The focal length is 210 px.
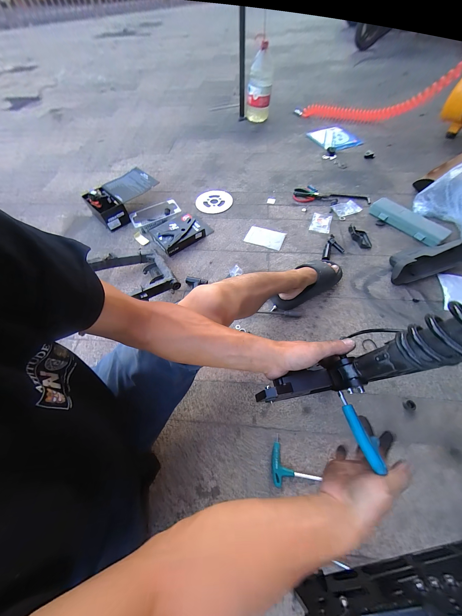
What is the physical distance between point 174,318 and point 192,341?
4.4 cm

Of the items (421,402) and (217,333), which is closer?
(217,333)

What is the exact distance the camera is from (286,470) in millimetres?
460

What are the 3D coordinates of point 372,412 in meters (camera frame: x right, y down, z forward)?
(0.354, 0.263, 0.519)

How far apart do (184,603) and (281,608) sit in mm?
367

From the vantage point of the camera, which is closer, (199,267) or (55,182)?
(199,267)

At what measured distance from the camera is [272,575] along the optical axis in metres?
0.20

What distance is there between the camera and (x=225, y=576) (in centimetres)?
19.3

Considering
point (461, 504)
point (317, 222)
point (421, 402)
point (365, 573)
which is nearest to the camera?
point (365, 573)

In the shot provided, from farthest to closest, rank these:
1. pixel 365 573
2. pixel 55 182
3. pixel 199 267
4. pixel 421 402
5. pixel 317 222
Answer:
pixel 55 182
pixel 317 222
pixel 199 267
pixel 421 402
pixel 365 573

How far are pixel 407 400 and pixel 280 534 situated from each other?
0.50m

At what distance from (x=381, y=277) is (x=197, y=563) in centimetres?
84.1

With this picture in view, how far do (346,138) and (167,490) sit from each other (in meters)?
1.80

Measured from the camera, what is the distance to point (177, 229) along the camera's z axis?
0.80 m

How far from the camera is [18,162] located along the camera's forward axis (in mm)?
1151

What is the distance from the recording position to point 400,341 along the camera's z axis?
226 millimetres

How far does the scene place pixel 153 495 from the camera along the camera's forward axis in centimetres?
44.9

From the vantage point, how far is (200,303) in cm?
35.5

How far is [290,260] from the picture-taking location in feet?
2.55

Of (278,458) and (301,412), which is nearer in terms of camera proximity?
(278,458)

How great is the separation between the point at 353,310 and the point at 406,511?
1.544ft

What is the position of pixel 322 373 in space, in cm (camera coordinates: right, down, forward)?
(14.1, 10.2, 32.1)

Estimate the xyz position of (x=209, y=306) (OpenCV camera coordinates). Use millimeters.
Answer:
(-38, -2, 359)
